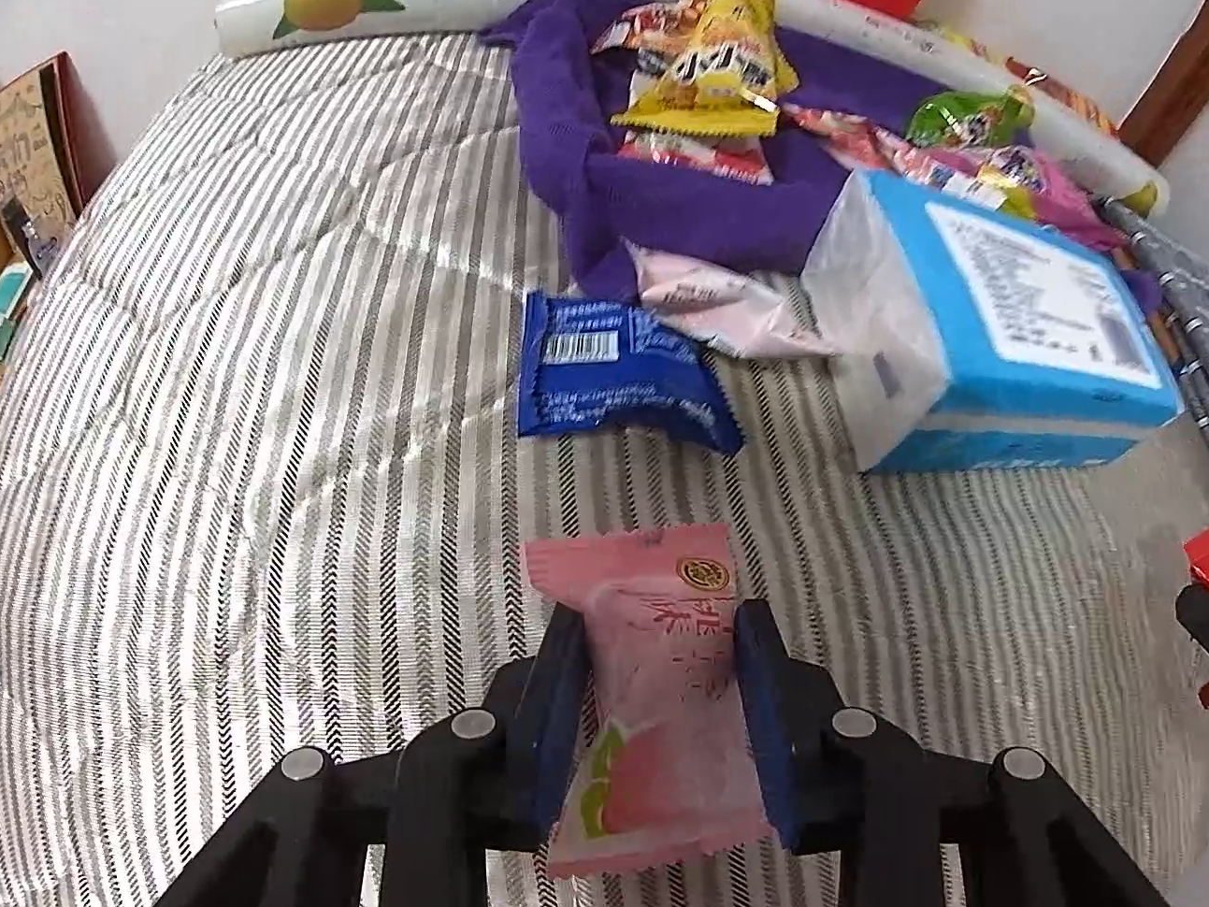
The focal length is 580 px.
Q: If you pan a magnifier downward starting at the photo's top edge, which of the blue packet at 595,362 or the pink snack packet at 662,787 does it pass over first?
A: the blue packet
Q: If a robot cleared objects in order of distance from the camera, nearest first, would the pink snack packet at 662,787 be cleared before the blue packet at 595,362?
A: yes
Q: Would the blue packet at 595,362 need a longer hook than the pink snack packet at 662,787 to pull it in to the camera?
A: yes
